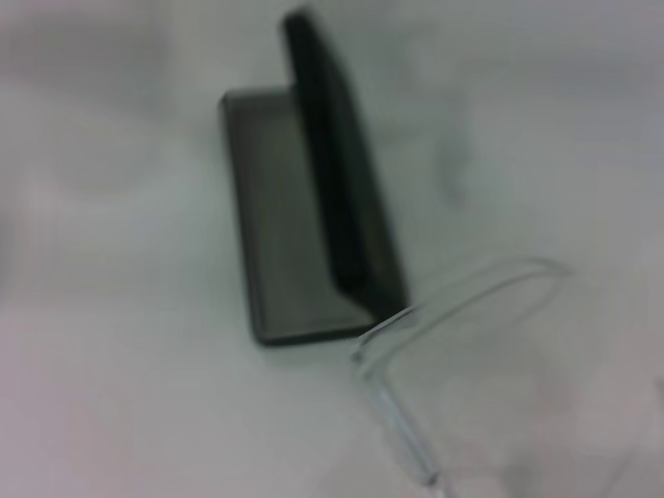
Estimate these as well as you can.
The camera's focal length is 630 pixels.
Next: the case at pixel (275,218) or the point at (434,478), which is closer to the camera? the point at (434,478)
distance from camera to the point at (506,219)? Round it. 38 cm
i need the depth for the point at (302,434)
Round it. 32 cm
